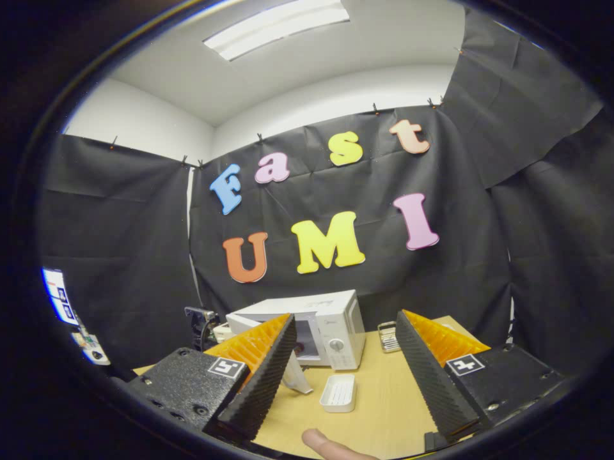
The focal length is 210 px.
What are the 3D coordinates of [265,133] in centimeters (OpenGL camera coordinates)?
(-32.6, 78.9, -131.8)

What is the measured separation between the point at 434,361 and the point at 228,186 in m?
1.34

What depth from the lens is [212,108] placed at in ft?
5.91

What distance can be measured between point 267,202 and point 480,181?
3.861ft

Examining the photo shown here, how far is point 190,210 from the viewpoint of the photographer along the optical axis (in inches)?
48.06

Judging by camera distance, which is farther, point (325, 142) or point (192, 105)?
point (192, 105)

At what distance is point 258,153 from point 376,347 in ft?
4.54

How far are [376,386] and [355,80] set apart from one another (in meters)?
2.18

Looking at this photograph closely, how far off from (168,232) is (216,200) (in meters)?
0.41

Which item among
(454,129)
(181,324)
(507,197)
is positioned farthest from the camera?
(181,324)

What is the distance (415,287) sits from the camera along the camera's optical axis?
2.738ft

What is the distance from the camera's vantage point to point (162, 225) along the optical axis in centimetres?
112.9

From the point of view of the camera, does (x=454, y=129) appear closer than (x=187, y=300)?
Yes

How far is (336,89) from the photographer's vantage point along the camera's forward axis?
1364 mm

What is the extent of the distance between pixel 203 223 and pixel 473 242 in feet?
4.97

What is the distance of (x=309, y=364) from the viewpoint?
0.54 meters

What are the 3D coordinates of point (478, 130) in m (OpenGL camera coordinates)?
(0.799, 0.573, -0.618)

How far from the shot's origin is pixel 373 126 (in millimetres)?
1065

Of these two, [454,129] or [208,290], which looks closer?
[454,129]

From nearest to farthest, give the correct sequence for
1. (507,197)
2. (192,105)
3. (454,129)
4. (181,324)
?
(507,197) < (454,129) < (181,324) < (192,105)

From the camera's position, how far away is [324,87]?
4.705ft

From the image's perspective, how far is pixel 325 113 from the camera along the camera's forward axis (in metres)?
1.36

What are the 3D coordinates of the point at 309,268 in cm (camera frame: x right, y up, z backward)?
(1.2, -22.7, -104.3)
